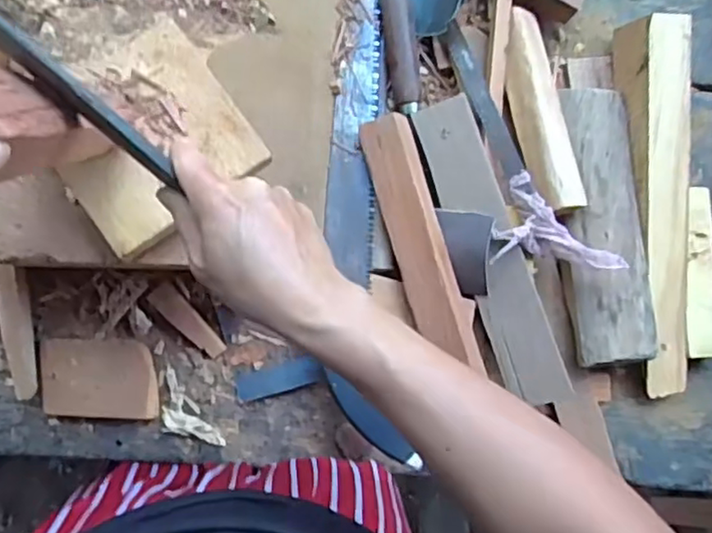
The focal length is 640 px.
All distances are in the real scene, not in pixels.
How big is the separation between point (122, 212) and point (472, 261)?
331mm

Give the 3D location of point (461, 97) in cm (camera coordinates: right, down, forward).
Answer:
(10.8, -17.4, 64.9)

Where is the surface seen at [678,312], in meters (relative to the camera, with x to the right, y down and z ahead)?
(0.343, 0.048, 0.688)

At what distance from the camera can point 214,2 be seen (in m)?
0.552

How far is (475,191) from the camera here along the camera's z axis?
64.9cm

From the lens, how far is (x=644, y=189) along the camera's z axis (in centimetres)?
66.8

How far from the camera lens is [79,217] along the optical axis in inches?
19.66

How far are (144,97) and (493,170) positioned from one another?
344 millimetres

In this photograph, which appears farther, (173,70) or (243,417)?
(243,417)

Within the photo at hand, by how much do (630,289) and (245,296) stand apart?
1.486ft

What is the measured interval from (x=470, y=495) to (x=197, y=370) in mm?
396

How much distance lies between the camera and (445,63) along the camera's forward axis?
2.247 ft

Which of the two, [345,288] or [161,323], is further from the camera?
[161,323]

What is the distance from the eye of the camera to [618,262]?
616mm

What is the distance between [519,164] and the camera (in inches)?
25.47

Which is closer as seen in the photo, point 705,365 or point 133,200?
point 133,200

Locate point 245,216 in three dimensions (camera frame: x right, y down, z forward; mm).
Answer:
(-63, -29, 367)

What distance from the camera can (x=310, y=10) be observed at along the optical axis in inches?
24.88

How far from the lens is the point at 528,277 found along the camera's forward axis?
63.8 cm

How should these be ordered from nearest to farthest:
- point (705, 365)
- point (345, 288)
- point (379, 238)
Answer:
point (345, 288) → point (379, 238) → point (705, 365)

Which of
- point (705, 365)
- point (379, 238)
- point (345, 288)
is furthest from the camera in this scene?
point (705, 365)

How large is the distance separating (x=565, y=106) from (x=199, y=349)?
18.14 inches

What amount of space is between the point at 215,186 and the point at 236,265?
0.047 metres
